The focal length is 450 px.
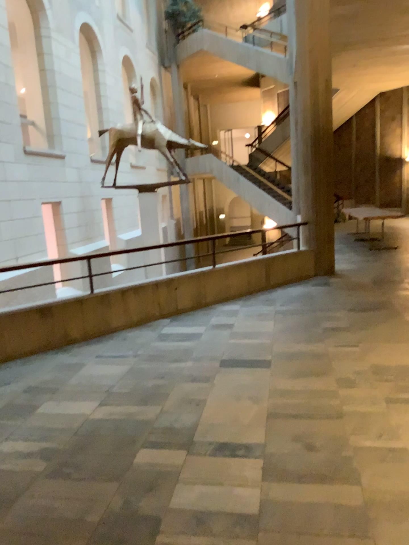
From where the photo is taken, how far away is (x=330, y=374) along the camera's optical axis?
12.0 feet

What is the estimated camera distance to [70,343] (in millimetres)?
4891

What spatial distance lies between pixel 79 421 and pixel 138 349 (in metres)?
1.43

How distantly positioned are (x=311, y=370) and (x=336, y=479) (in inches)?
56.2

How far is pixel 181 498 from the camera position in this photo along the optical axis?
2285mm

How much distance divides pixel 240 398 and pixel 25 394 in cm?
175

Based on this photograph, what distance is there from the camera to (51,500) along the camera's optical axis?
7.70 feet

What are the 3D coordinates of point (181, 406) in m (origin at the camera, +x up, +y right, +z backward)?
(-0.99, -0.18, -3.27)

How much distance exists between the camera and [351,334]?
4.52 m

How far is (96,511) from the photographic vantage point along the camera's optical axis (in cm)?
223

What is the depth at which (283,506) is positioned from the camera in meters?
2.19

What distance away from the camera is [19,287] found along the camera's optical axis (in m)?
4.73

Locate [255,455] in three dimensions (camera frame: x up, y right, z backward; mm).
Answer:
(-1070, 291, -2609)

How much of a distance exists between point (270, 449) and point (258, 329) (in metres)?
2.24

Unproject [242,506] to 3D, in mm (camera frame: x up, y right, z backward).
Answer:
(-1151, 183, -2199)

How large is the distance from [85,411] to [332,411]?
5.77 feet

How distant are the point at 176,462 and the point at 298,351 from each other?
193 cm

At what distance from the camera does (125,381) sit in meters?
3.77
